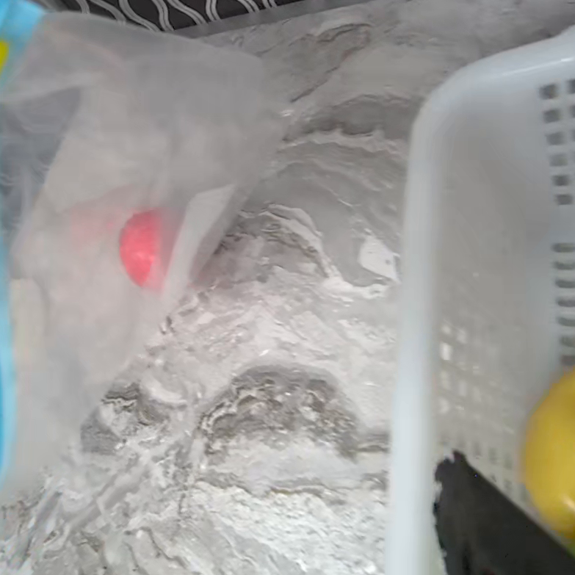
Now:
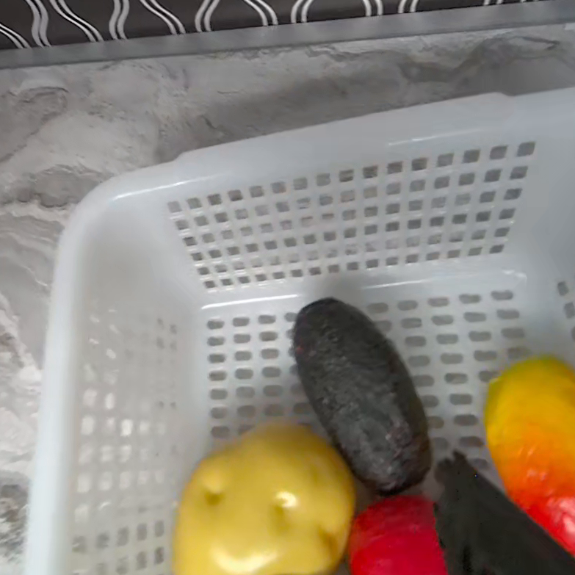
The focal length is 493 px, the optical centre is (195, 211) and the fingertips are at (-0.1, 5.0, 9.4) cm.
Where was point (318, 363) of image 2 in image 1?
out of view
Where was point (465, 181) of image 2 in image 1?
out of view
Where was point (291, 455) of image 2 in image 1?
out of view
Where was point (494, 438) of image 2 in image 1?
out of view
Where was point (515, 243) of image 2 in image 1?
out of view
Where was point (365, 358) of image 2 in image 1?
out of view
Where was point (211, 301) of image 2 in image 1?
[560, 220]
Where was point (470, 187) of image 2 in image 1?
out of view
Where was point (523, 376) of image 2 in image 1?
out of view
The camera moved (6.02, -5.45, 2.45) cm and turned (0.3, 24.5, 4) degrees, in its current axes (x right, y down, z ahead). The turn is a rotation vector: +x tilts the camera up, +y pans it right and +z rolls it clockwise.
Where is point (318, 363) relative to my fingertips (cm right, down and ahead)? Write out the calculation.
Same point in image 1: out of view, so can't triangulate
Depth by eye ≈ 23.4 cm
Right of the camera ≈ 5.8 cm
Down from the camera ≈ 6.8 cm
Offset = (right, down, depth) - fingertips = (5.8, 6.8, 23.4) - (-0.1, 5.0, 9.4) = (5.9, 1.8, 14.0) cm
Between the fingers? no
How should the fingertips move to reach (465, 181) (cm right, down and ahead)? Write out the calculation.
Same point in image 1: out of view, so can't triangulate
Depth by eye ≈ 22.3 cm
Right of the camera = (x - centre x) × depth / focal length = (465 - 195) × 22.3 / 493 = 12.2 cm
Down from the camera = (y - centre y) × depth / focal length = (181 - 211) × 22.3 / 493 = -1.4 cm
Offset = (right, down, depth) - fingertips = (12.2, -1.4, 22.3) - (-0.1, 5.0, 9.4) = (12.3, -6.4, 12.9) cm
Between the fingers? no
